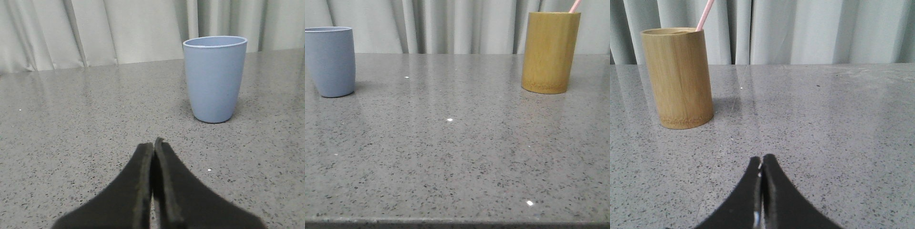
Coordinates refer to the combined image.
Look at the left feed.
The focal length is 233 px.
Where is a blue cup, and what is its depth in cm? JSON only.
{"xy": [214, 78], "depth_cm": 28.1}
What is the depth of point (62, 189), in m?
0.223
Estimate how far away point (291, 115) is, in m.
0.321
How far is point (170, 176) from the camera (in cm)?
8.3
